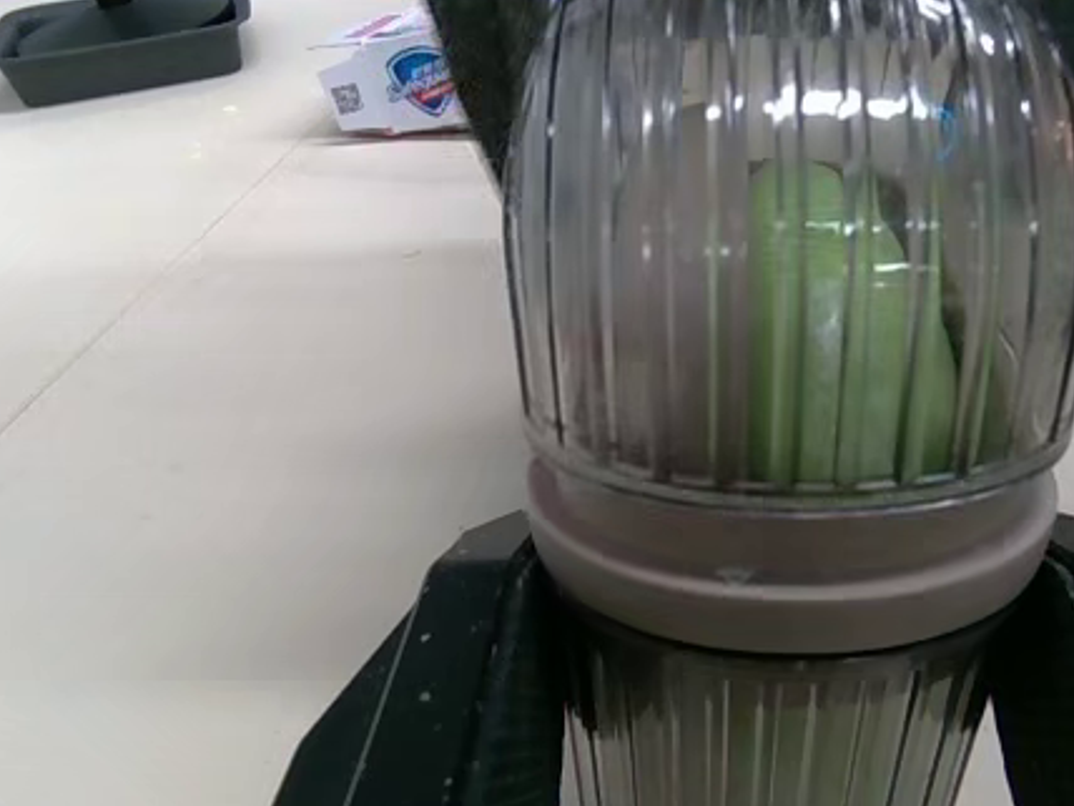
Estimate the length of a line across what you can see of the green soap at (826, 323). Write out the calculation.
Real size ≈ 1.2 cm
Edges: (756, 323), (942, 323)
Size in the image = 942 − 756 = 186 px
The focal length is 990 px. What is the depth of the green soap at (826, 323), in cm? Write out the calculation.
Distance from the camera = focal length × real size ÷ size in the image = 990 × 1.2 ÷ 186 = 6.4 cm
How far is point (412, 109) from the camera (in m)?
0.369
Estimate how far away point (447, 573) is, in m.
0.077
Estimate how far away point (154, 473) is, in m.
0.222
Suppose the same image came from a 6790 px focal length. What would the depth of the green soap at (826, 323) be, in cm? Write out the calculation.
Distance from the camera = focal length × real size ÷ size in the image = 6790 × 1.2 ÷ 186 = 43.8 cm
